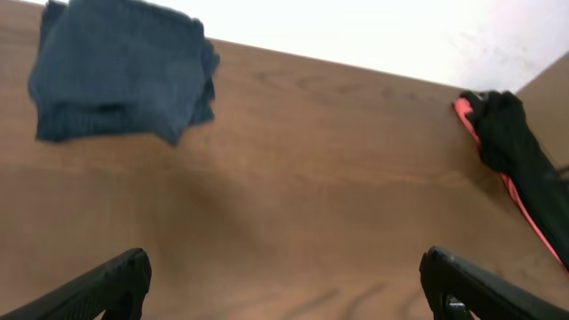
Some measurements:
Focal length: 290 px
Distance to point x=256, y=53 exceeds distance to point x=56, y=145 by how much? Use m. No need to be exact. 0.25 m
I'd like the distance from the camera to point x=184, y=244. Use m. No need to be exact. 0.38 m
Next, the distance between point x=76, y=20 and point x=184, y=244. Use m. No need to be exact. 0.36 m
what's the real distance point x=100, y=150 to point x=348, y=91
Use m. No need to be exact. 0.52 m
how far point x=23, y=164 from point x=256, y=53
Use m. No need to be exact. 0.46 m
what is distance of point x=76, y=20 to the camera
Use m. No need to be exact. 0.41 m
